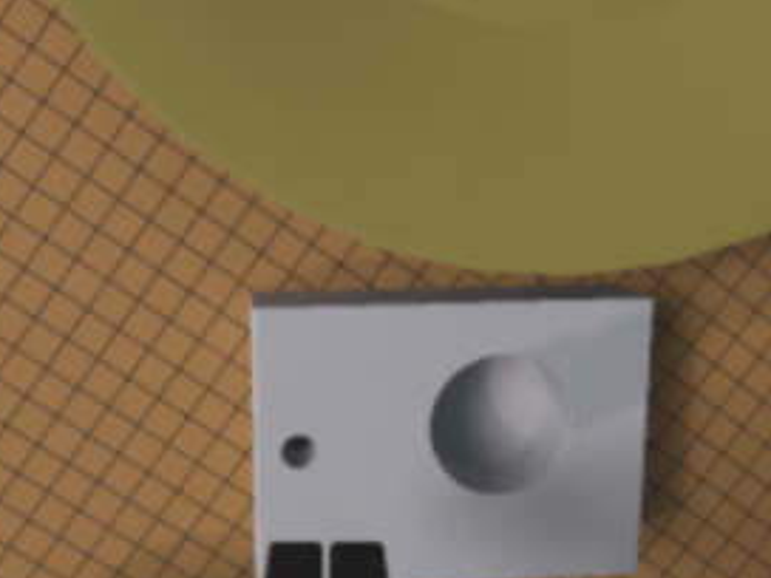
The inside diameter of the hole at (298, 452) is 0.3 inches.
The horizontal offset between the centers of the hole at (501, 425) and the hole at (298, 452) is 1.7 inches.
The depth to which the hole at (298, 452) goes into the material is 0.4 inches.
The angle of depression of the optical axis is 75 degrees.
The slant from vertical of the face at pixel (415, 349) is 90 degrees.
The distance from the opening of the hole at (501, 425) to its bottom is 0.6 inches.
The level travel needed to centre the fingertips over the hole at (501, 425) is 1.7 inches.
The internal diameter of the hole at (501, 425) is 1.3 inches.
